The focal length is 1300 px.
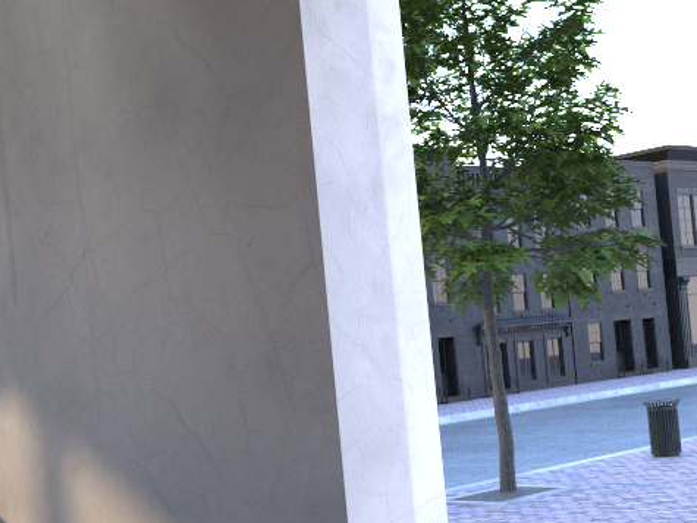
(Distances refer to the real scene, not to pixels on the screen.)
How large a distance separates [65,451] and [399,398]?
1.99 m

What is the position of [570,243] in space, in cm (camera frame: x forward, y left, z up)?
(1521, -260, 21)

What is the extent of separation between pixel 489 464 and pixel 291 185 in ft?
52.7

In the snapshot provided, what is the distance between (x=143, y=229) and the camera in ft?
18.1

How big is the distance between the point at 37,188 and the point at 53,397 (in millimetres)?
975

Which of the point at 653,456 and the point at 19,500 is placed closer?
the point at 19,500

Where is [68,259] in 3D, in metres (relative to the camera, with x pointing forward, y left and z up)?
(5.98, 1.27, 0.01)

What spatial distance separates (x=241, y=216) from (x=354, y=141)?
54 cm

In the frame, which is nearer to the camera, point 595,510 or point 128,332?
point 128,332

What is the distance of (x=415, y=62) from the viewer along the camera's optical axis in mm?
14795

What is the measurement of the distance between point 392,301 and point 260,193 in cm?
64

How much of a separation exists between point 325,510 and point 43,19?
9.08ft

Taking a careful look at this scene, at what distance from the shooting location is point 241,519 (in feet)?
16.6

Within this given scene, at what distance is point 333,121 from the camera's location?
4.75 m

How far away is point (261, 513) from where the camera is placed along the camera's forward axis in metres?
4.96

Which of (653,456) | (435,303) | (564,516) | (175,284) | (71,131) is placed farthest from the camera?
(435,303)

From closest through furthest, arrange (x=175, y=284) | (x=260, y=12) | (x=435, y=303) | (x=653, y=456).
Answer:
(x=260, y=12) < (x=175, y=284) < (x=653, y=456) < (x=435, y=303)

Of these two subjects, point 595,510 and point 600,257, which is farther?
point 600,257

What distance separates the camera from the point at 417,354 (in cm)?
490

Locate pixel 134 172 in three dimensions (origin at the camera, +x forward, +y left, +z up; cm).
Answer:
(555, 90, 37)

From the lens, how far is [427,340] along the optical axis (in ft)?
16.2

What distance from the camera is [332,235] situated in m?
4.69

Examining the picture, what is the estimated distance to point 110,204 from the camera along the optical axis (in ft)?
18.7
